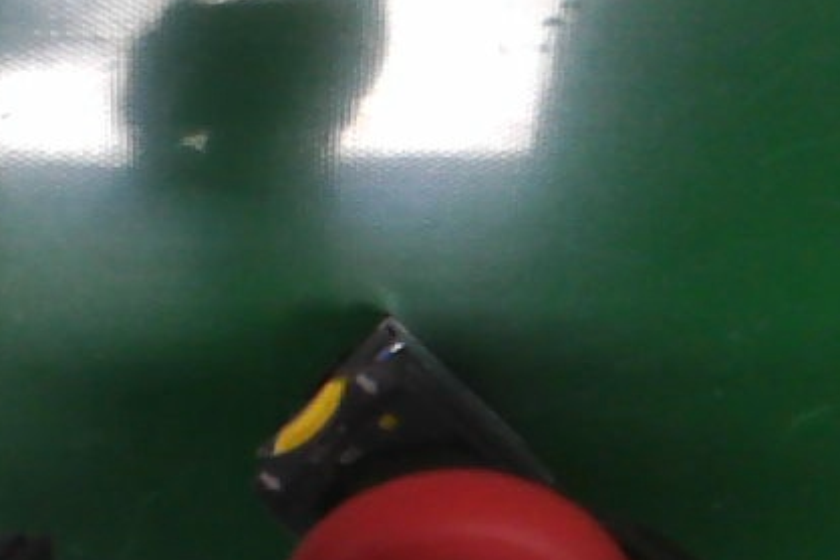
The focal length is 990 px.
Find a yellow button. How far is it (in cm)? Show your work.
Pixel: (315, 415)
Edge pixels: (276, 454), (345, 385)
Span in the image = sqrt((345 - 276)^2 + (454 - 385)^2) = 98 px
Actual span: about 1.4 cm
Depth = focal length * actual span / span in the image = 990 * 1.4 / 98 = 14.1 cm
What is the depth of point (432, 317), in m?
0.164
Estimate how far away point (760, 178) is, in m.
0.160
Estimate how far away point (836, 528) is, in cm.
17.6
